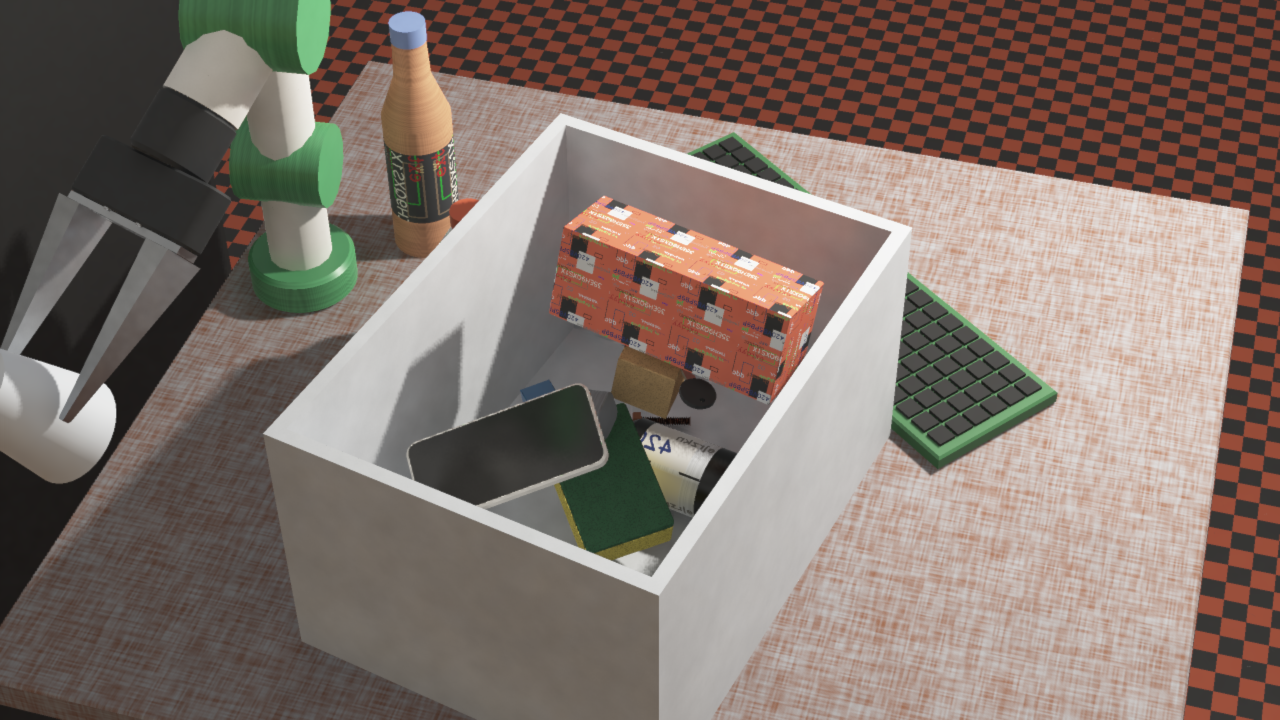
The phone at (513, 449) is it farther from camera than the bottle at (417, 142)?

no

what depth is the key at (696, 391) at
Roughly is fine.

5ft

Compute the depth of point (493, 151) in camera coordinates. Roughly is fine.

7ft

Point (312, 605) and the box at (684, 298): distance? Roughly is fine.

1ft

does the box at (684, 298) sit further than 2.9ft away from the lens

yes

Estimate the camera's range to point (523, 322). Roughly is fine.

6ft

